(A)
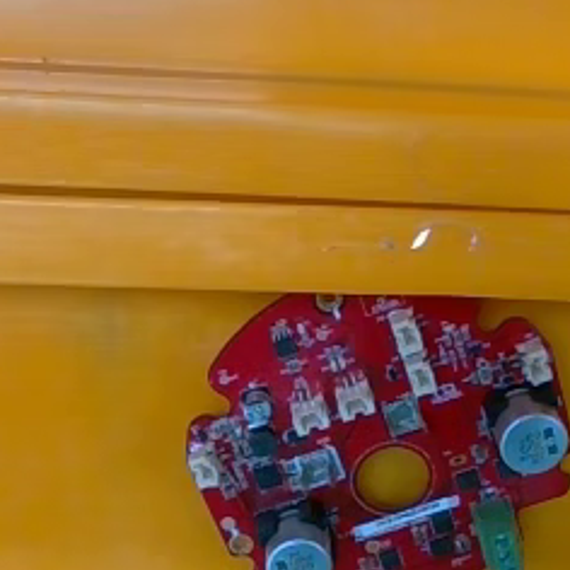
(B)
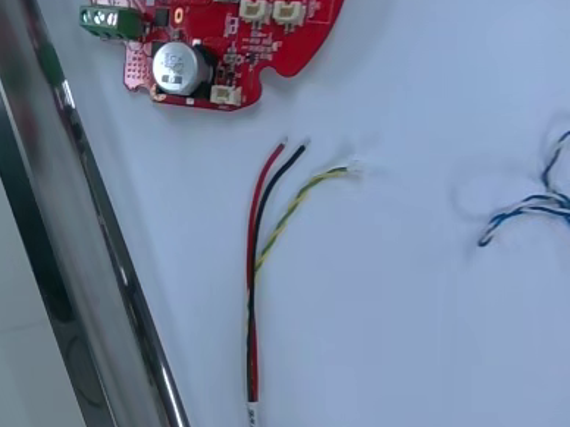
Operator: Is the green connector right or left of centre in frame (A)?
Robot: right
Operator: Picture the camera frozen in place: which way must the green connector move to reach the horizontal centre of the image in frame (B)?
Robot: right
